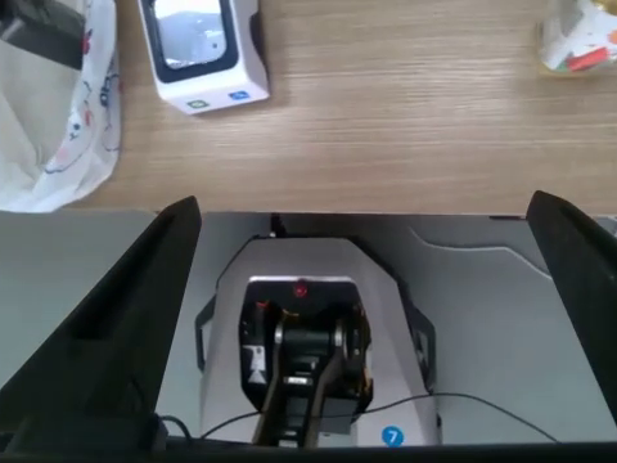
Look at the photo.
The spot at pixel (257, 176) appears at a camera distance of 16.8 inches.
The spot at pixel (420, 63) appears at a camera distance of 15.0 inches.
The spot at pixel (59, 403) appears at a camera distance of 2.6 inches.
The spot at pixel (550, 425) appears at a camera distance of 40.2 inches.
